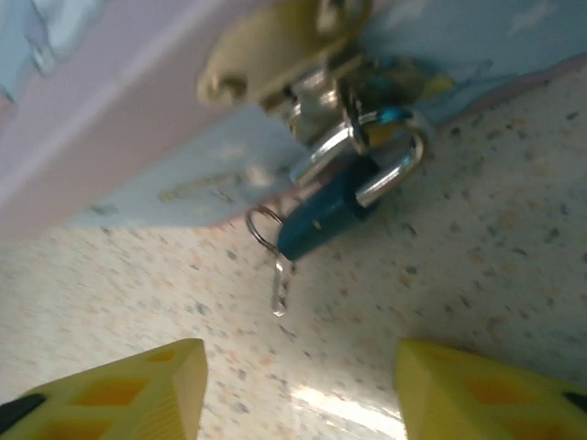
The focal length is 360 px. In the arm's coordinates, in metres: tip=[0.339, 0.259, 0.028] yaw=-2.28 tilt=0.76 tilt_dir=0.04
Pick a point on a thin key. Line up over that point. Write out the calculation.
Thin key: at (281, 286)
Where the gripper would land: (330, 342)
Gap right in the picture: about -0.018 m
Gap up in the picture: about 0.016 m
Picture right, in the arm's axes = (cos(yaw), sin(yaw)) = (cos(-2.28), sin(-2.28)) = (-0.651, -0.759)
Picture up, in the arm's axes = (-sin(yaw), cos(yaw)) = (0.759, -0.651)
Move = gap right * picture right + gap up * picture up = -0.018 * (-0.651, -0.759) + 0.016 * (0.759, -0.651) = (0.024, 0.003) m
Goal = tip + move = (0.339, 0.259) + (0.024, 0.003) = (0.363, 0.262) m
Length of the move = sqrt(0.024^2 + 0.003^2) = 0.024 m
Lined up before moving (within 0.02 m)? 0.024 >= 0.02, so no
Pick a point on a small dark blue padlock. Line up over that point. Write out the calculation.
Small dark blue padlock: at (326, 218)
Where the gripper would land: (330, 342)
Gap right in the picture: about 0.013 m
Gap up in the picture: about 0.035 m
Picture right, in the arm's axes = (cos(yaw), sin(yaw)) = (cos(-2.28), sin(-2.28)) = (-0.651, -0.759)
Picture up, in the arm's axes = (-sin(yaw), cos(yaw)) = (0.759, -0.651)
Move = gap right * picture right + gap up * picture up = 0.013 * (-0.651, -0.759) + 0.035 * (0.759, -0.651) = (0.018, -0.033) m
Goal = tip + move = (0.339, 0.259) + (0.018, -0.033) = (0.357, 0.226) m
Length of the move = sqrt(0.018^2 + (-0.033)^2) = 0.038 m
Lined up before moving (within 0.02 m)? 0.038 >= 0.02, so no
